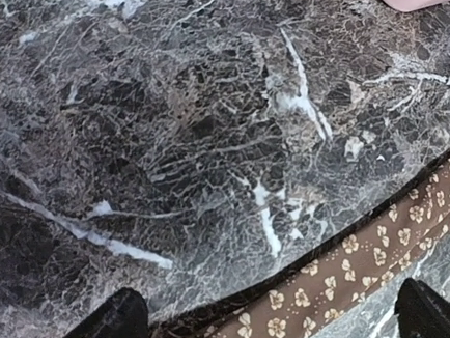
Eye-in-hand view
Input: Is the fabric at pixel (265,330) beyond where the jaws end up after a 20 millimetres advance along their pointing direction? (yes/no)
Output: Yes
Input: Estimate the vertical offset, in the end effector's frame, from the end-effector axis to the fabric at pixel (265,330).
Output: Down 68 millimetres
